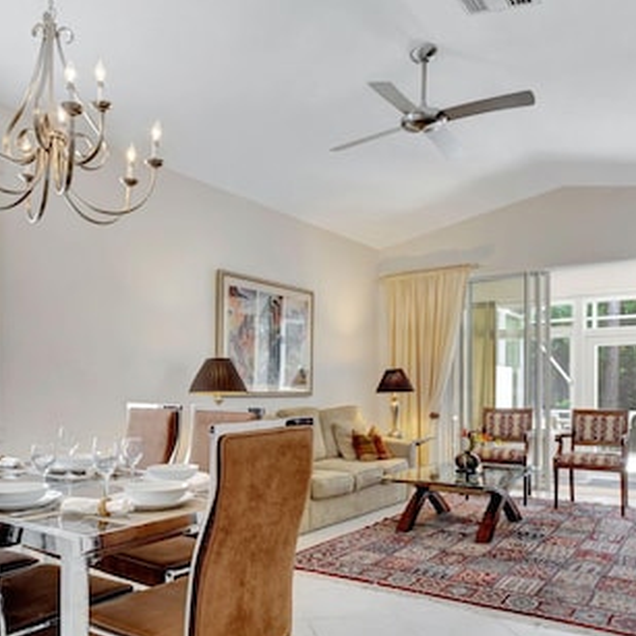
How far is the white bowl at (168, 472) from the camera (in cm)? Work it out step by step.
Endpoints: (145, 472), (198, 472)
Physical span ~ 19.3 cm
Span in pixels = 198 - 145 = 53 px
Focal length ~ 640 px
Distance from the camera = focal length * physical span / span in pixels = 640 * 19.3 / 53 = 233.1 cm
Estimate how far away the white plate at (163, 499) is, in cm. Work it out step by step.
Endpoints: (129, 501), (190, 496)
Physical span ~ 17.7 cm
Span in pixels = sqrt((190 - 129)**2 + (501 - 496)**2) = 61 px
Distance from the camera = focal length * physical span / span in pixels = 640 * 17.7 / 61 = 185.7 cm
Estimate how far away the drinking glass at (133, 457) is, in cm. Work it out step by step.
Endpoints: (133, 436), (132, 474)
Physical span ~ 14.4 cm
Span in pixels = sqrt((133 - 132)**2 + (474 - 436)**2) = 38 px
Distance from the camera = focal length * physical span / span in pixels = 640 * 14.4 / 38 = 242.5 cm
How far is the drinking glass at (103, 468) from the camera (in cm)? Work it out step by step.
Endpoints: (105, 446), (105, 498)
Physical span ~ 17.5 cm
Span in pixels = 498 - 446 = 52 px
Distance from the camera = focal length * physical span / span in pixels = 640 * 17.5 / 52 = 215.4 cm
